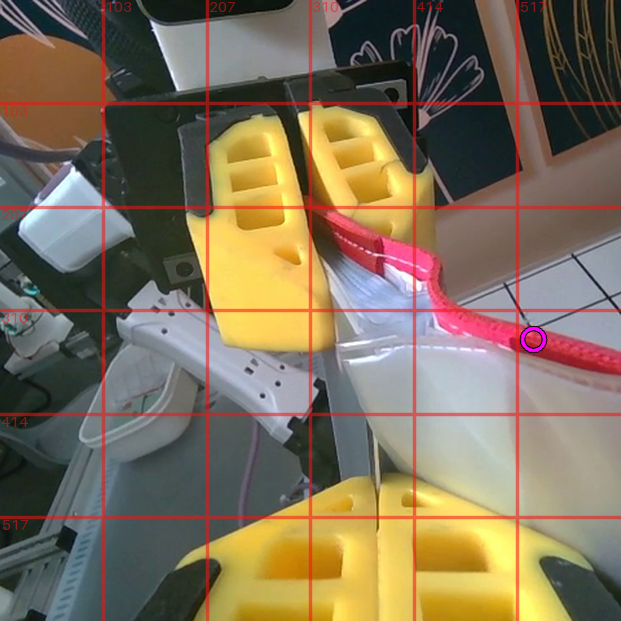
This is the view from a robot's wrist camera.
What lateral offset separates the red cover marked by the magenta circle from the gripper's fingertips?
right: 17 mm

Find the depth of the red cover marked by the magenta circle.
~59 mm

